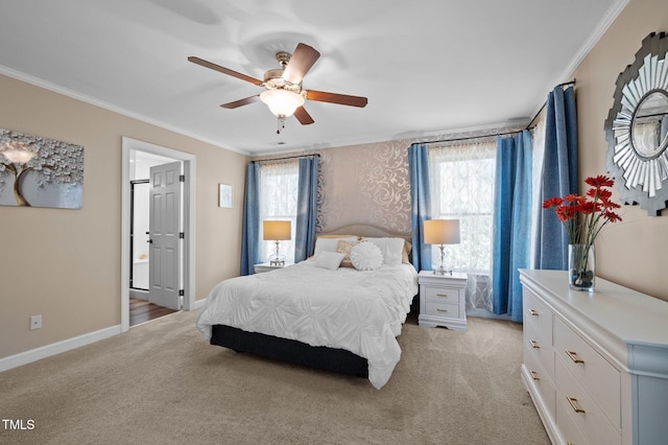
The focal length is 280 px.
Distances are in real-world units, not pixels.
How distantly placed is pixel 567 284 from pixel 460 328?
196 centimetres

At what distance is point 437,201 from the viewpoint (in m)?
4.03

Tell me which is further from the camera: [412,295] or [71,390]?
[412,295]

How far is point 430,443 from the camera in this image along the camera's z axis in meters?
1.60

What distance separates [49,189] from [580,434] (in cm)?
421

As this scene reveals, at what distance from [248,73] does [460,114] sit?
2503 millimetres

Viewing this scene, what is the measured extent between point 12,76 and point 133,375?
2.80m

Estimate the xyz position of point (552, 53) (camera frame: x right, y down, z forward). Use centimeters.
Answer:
(175, -135, 227)

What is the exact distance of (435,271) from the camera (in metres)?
3.73

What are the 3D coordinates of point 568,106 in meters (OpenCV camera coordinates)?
(1.93, -0.96, 2.34)

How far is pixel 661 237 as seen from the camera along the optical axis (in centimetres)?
139

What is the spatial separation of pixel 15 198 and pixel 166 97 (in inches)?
63.4

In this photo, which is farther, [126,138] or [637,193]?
[126,138]

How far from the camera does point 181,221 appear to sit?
424 cm

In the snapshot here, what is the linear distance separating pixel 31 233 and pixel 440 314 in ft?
14.1

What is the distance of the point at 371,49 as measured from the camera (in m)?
2.22

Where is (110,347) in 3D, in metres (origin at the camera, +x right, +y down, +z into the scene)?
(-2.28, 1.27, 2.90)

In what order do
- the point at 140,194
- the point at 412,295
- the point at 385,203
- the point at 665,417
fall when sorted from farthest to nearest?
the point at 140,194
the point at 385,203
the point at 412,295
the point at 665,417

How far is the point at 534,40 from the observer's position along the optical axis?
6.93ft

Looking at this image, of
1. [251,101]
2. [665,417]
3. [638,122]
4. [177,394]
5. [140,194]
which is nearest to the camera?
[665,417]

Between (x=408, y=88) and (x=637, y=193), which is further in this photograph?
(x=408, y=88)

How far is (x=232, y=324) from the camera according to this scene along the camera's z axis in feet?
8.26

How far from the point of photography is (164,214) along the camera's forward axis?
14.5 ft
